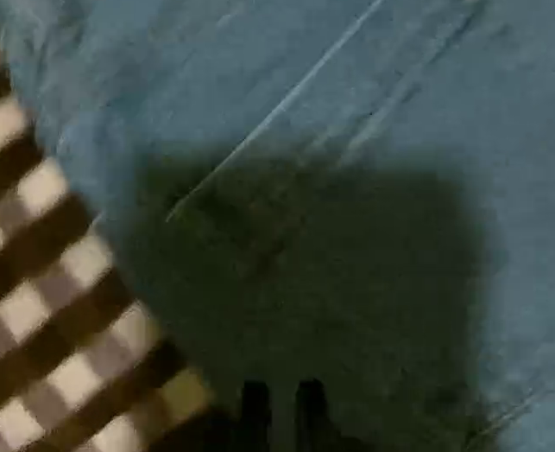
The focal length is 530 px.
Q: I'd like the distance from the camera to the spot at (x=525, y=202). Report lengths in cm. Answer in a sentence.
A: By my estimate, the spot at (x=525, y=202) is 16.1 centimetres from the camera.
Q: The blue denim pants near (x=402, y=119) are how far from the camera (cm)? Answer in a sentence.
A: Measured from the camera, the blue denim pants near (x=402, y=119) are 16.0 centimetres away.
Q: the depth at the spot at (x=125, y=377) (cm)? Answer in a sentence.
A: Along the camera's viewing axis, the spot at (x=125, y=377) is 15.3 centimetres out.
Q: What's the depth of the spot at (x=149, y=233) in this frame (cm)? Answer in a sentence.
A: The photo places the spot at (x=149, y=233) at a depth of 15.5 centimetres.
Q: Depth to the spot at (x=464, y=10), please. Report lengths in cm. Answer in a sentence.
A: Seen from the camera, the spot at (x=464, y=10) lies at a depth of 16.9 centimetres.
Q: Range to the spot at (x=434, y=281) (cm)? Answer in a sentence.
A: Looking through the camera, the spot at (x=434, y=281) is about 15.4 centimetres away.
